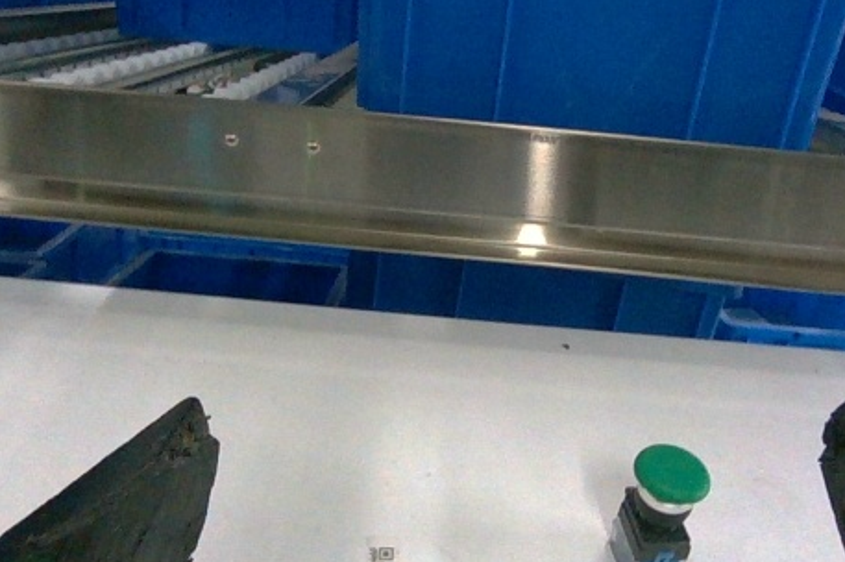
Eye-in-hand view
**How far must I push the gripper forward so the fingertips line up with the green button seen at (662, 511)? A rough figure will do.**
The green button seen at (662, 511): 18 cm.

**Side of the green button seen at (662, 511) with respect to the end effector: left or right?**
Going by the photo, right.

